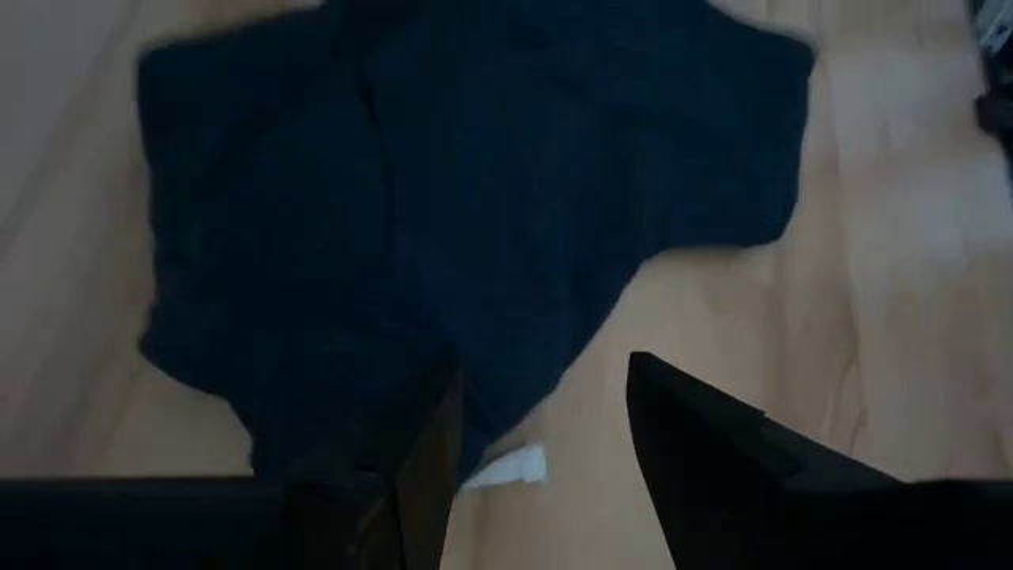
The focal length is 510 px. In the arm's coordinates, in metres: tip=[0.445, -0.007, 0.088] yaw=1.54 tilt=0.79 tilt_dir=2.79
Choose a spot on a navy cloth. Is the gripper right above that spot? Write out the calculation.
Navy cloth: at (434, 160)
Spot straight below the gripper: (477, 425)
Error right in the picture ≈ -0.022 m
Error up in the picture ≈ 0.095 m
Picture right, in the arm's axes = (cos(yaw), sin(yaw)) = (cos(1.54), sin(1.54)) = (0.031, 1.000)
Picture up, in the arm's axes = (-sin(yaw), cos(yaw)) = (-1.000, 0.031)
Move = error right × picture right + error up × picture up = -0.022 × (0.031, 1.000) + 0.095 × (-1.000, 0.031) = (-0.096, -0.019) m
Goal = tip + move = (0.445, -0.007) + (-0.096, -0.019) = (0.349, -0.026) m
Length of the move = √((-0.096)² + (-0.019)²) = 0.098 m
Lined up (within 0.02 m)? 0.098 ≥ 0.02, so no
